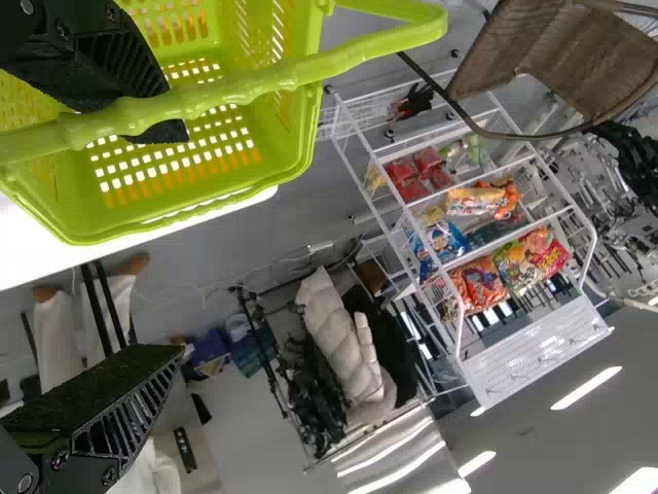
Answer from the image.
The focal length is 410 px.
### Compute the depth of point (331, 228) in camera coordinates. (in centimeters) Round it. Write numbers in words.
three hundred twenty-eight centimetres

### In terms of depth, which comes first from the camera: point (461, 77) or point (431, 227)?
point (461, 77)

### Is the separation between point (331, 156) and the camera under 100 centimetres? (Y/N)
N

